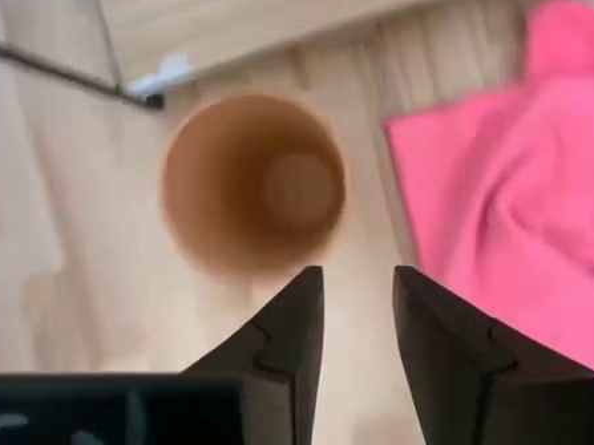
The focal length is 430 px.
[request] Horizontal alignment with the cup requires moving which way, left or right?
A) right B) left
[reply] B) left
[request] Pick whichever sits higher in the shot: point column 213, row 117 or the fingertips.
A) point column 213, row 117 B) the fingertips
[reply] A) point column 213, row 117
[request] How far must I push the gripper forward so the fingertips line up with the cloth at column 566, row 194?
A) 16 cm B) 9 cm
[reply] A) 16 cm
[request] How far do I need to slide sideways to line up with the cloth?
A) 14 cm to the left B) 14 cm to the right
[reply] B) 14 cm to the right
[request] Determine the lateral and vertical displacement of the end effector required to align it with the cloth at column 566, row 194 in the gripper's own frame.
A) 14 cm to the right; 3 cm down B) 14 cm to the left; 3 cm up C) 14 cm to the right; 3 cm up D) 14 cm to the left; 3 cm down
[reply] A) 14 cm to the right; 3 cm down
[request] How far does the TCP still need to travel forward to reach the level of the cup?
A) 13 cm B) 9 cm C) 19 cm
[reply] C) 19 cm
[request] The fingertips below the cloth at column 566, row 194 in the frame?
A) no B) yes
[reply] B) yes
